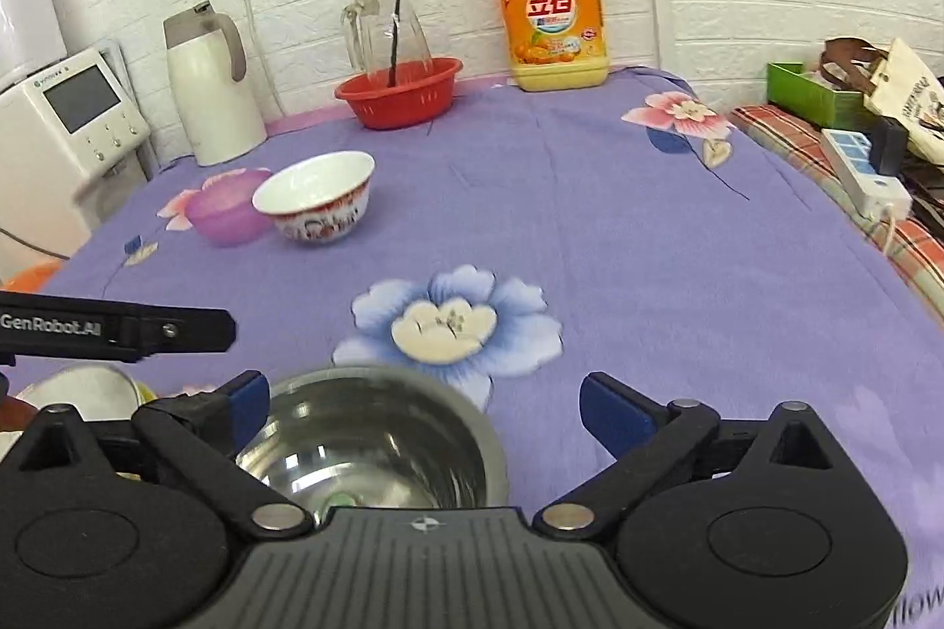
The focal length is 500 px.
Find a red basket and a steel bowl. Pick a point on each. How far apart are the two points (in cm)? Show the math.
Red basket: pixel (417, 101), depth ≈ 62.5 cm
Steel bowl: pixel (347, 435), depth ≈ 20.7 cm
Gap across the image ≈ 28.0 cm
Depth gap = 62.5 − 20.7 = 41.8 cm
Straight-line distance = √(gap across the image² + depth gap²) = √(28.0² + 41.8²) = 50.3 cm
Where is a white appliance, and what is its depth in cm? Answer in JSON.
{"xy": [46, 161], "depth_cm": 63.3}
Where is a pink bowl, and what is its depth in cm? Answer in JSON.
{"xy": [222, 214], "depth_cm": 43.1}
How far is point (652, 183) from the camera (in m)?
0.388
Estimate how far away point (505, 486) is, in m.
0.157
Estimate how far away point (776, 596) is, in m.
0.034
